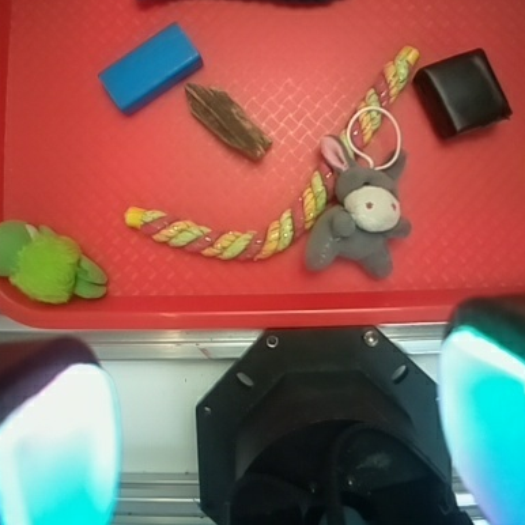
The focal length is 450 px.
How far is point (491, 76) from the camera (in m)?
0.270
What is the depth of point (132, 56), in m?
0.280
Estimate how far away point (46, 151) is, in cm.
28.7
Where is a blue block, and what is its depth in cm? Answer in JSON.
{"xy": [148, 65], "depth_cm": 27.9}
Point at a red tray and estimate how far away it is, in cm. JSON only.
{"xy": [279, 309], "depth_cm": 27.3}
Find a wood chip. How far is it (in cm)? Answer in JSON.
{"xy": [229, 120], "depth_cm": 27.7}
